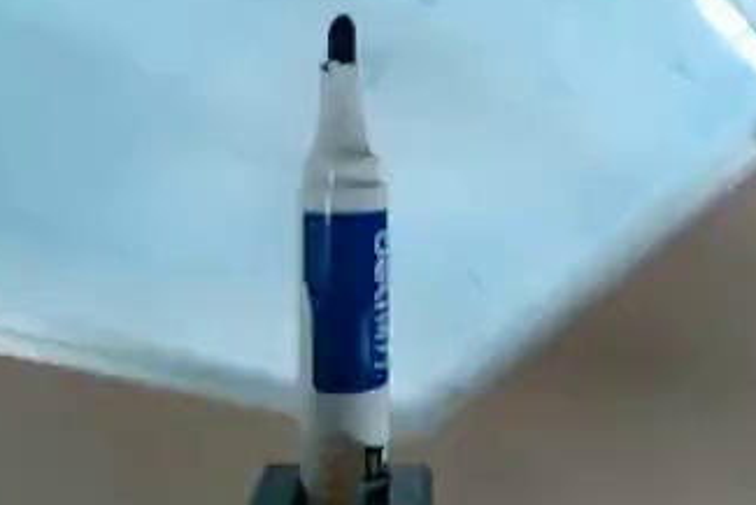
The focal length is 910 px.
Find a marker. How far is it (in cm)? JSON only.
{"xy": [343, 194], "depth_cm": 13.5}
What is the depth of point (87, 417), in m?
0.404
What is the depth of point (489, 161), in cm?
37.7
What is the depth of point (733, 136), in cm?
43.0
